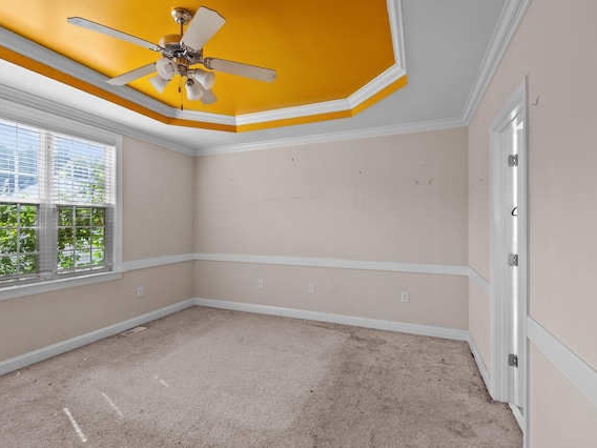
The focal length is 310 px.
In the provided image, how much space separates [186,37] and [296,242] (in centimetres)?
305

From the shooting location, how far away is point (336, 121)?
12.0ft

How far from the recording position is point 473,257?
3.30 m

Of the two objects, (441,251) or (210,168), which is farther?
(210,168)

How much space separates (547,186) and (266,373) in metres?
2.45

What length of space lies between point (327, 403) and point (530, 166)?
79.4 inches

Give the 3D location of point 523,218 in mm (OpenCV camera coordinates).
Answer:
(1189, -30, 1708)

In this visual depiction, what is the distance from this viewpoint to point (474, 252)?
3244mm

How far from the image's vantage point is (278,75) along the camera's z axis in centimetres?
286

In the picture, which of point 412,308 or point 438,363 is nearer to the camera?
point 438,363

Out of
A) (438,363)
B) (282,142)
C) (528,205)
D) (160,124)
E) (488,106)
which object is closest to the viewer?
(528,205)

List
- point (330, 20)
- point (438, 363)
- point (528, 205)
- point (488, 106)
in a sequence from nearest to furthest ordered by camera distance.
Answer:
point (528, 205) → point (330, 20) → point (488, 106) → point (438, 363)

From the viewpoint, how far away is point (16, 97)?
2.64 meters

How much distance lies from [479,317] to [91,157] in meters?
4.36

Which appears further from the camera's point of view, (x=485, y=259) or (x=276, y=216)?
(x=276, y=216)

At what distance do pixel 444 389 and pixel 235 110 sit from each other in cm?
356

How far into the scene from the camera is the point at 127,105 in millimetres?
3135

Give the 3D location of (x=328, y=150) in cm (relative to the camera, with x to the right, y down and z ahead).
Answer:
(39, -98, 421)

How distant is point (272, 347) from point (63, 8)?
129 inches

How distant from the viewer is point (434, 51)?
2206mm

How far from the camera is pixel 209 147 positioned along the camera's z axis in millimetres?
4800

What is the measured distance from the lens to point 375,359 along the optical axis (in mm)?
3103

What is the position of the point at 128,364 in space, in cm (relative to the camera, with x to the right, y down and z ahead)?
(-162, 133, 287)
